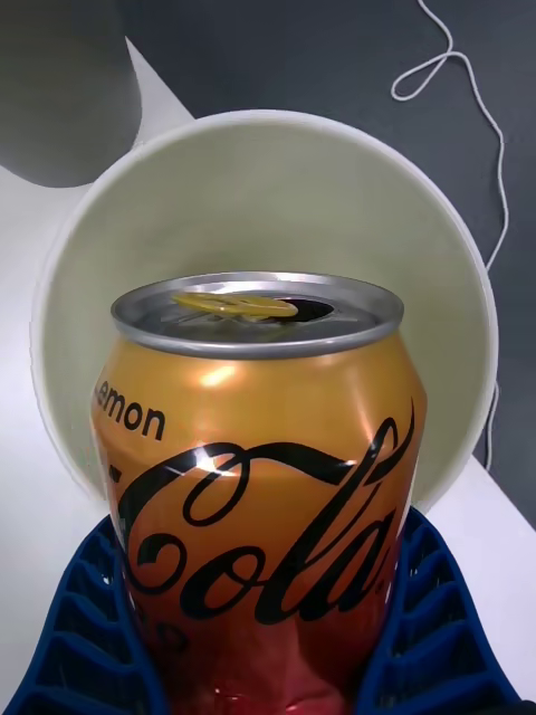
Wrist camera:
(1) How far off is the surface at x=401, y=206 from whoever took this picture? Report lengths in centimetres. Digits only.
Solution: 21.4
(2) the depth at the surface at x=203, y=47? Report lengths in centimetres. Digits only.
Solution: 113.1
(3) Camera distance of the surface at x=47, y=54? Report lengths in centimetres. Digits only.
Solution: 26.5
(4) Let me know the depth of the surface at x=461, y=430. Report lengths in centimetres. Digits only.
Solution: 20.3
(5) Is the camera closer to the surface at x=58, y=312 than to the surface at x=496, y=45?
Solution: Yep
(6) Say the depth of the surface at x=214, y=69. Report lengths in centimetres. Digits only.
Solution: 113.3
